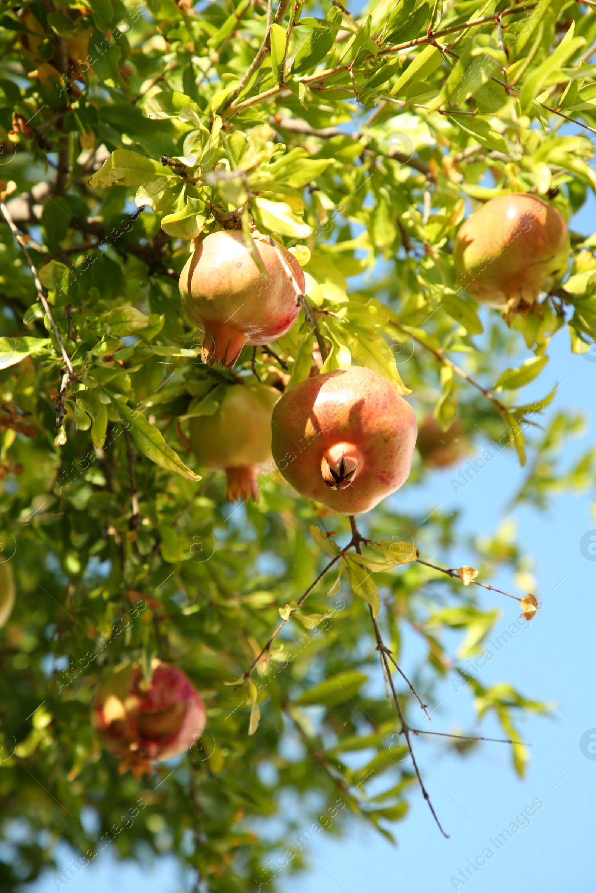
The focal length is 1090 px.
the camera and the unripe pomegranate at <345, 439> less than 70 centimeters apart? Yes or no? Yes.
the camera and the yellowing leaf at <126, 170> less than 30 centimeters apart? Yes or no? No.
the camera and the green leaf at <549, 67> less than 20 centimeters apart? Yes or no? No.
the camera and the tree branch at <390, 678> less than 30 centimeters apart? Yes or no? No.
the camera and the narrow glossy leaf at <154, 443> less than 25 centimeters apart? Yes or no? No.
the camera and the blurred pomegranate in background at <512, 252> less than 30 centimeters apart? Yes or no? No.
